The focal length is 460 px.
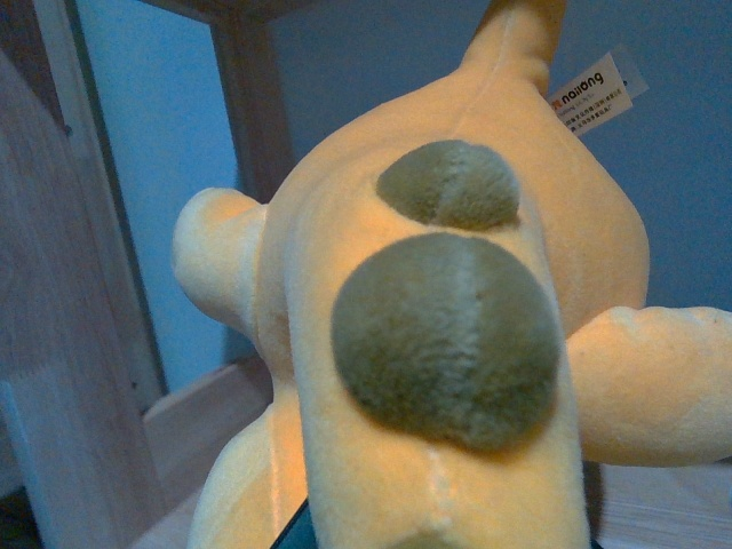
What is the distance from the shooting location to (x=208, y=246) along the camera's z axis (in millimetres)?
144

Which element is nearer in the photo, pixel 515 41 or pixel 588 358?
pixel 588 358

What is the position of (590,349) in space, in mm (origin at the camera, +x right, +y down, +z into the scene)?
(55, 17, 110)

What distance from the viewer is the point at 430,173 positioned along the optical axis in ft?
0.216

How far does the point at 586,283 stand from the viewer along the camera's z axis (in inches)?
4.52

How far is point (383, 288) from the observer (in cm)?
5.8

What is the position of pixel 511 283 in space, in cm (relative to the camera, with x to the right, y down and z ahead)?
(1.9, 0.0, 5.9)

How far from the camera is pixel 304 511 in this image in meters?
0.060

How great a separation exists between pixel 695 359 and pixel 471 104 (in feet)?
0.293

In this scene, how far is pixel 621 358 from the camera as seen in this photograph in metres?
0.107

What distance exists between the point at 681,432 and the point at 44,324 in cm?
28.4

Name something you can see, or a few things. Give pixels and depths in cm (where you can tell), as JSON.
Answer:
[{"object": "plump orange-yellow plush animal", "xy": [458, 379], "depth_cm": 5.3}, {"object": "white tag", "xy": [591, 94]}]

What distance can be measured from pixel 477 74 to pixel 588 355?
3.77 inches

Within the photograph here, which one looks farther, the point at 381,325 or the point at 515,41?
the point at 515,41

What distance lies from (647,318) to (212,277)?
0.399 feet

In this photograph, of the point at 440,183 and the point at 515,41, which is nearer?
the point at 440,183

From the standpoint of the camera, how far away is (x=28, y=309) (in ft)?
0.781

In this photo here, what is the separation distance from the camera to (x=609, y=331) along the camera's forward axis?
4.39 inches
